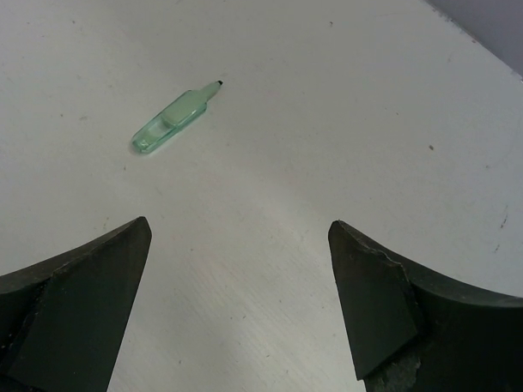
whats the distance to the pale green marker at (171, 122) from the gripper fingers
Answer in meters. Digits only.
0.202

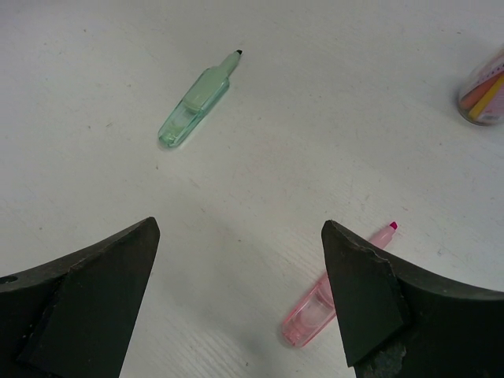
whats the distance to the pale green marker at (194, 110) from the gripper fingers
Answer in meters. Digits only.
0.156

